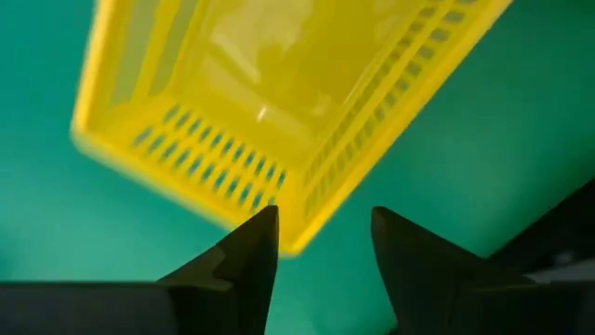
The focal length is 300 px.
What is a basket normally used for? Holding or carrying items
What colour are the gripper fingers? The gripper fingers are black.
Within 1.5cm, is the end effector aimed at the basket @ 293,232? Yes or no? No
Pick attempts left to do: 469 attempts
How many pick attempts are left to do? 469 attempts
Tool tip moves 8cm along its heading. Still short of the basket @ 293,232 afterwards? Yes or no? No
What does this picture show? A slightly blurry close view of a yellow plastic basket with slotted sides on a green surface, with dark gripper fingers at the bottom edge.
